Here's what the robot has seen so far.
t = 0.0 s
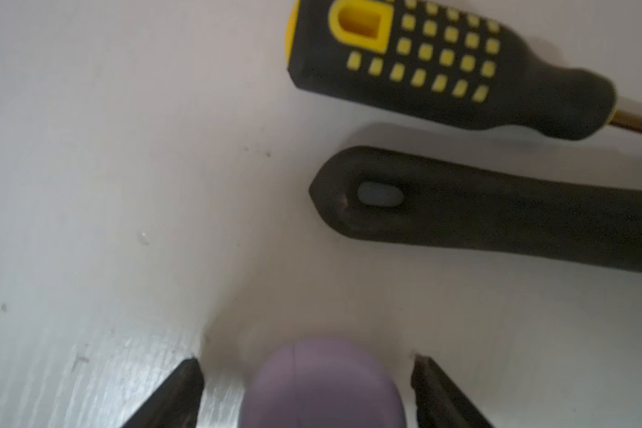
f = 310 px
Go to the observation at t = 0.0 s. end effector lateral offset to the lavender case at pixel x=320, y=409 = 0.005 metres right.
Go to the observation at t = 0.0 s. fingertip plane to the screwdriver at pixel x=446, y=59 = 0.020 metres.
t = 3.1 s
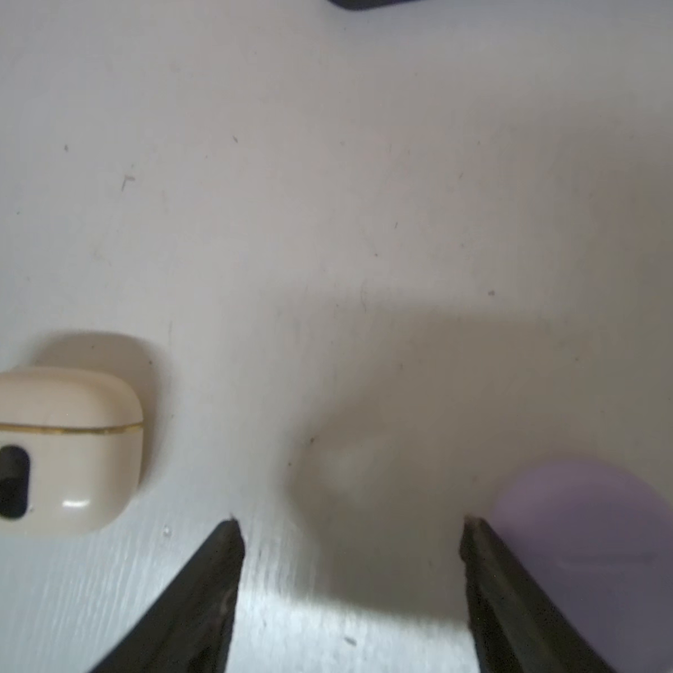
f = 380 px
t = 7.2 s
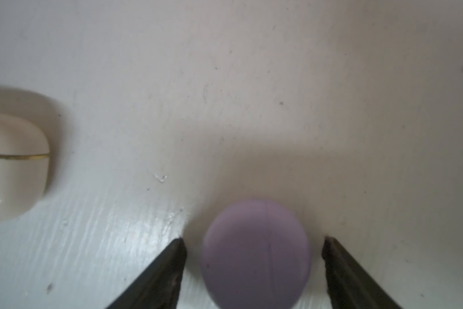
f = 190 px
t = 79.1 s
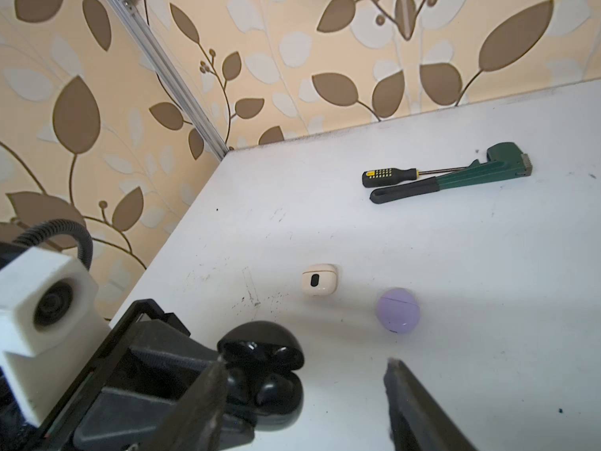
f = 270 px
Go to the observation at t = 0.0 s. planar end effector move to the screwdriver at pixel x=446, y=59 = 0.035 metres right and 0.082 metres up.
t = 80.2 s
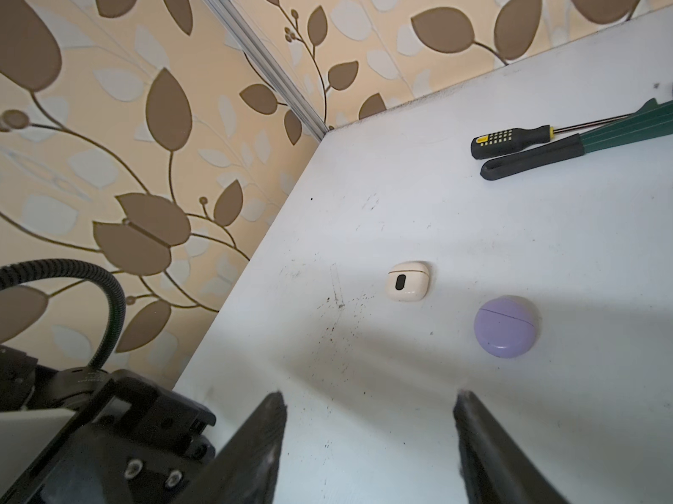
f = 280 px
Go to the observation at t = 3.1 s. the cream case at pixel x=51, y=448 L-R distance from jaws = 0.081 metres left.
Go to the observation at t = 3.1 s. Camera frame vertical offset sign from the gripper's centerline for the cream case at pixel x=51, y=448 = Up.
